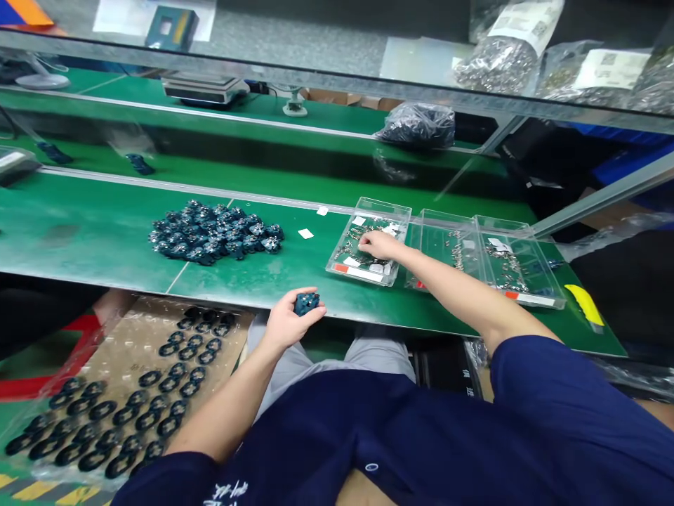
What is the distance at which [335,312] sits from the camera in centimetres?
48.5

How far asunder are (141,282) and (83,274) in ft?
0.452

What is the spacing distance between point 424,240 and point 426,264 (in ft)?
0.915

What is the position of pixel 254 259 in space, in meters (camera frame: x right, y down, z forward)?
(-0.210, 0.021, 0.542)

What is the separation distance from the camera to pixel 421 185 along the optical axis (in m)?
1.335

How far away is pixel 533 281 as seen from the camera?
2.077 ft

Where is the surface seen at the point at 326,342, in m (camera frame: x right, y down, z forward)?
(-0.053, 0.579, 1.084)

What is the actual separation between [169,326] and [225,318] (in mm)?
187

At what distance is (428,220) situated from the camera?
72.6cm

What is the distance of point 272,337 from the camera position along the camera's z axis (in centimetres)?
33.2

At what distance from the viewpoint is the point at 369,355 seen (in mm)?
625

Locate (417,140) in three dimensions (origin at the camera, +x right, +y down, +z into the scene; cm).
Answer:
(33.2, -62.0, 94.2)

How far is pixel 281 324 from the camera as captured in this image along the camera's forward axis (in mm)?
343

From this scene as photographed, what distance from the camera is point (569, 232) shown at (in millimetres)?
1400

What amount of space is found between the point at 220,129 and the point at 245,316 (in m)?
1.267

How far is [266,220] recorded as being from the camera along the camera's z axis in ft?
2.026
